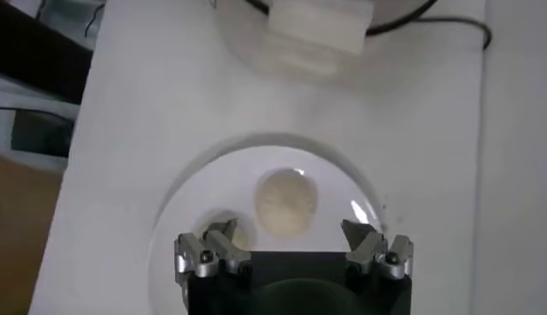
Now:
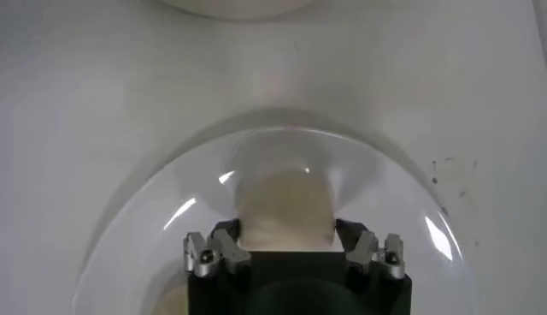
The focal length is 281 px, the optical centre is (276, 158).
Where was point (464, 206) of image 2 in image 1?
[400, 226]
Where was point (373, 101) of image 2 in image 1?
[358, 145]
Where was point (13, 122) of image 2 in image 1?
[146, 106]
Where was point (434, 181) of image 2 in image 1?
[384, 207]
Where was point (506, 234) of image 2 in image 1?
[423, 250]
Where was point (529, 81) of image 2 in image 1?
[463, 158]
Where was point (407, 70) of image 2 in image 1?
[385, 131]
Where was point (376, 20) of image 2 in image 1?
[373, 96]
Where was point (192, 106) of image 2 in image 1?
[248, 122]
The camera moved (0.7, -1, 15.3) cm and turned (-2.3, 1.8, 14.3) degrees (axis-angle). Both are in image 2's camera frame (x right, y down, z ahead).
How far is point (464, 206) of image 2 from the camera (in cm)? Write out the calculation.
In image 1: (400, 226)
Lens distortion: small
With the camera's turn undone = (400, 226) rotated by (2.3, -1.8, -14.3) degrees = (400, 183)
Shift in x = 400 - 464 = -64 px
Pixels from centre = 400 - 276 = 124 px
Depth = (focal length * move right - pixels from centre * move ahead) / shift = (281 * 0.7 - 124 * 15.3) / (-64) = (196.7 - 1897.2) / (-64) = -1700.5 / (-64) = 26.6 cm
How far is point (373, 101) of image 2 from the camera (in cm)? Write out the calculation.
In image 1: (358, 145)
Lens distortion: small
With the camera's turn undone = (358, 145) rotated by (2.3, -1.8, -14.3) degrees = (342, 115)
Shift in x = 342 - 373 = -31 px
Pixels from centre = 342 - 276 = 66 px
Depth = (focal length * move right - pixels from centre * move ahead) / shift = (281 * 0.7 - 66 * 15.3) / (-31) = (196.7 - 1009.8) / (-31) = -813.1 / (-31) = 26.2 cm
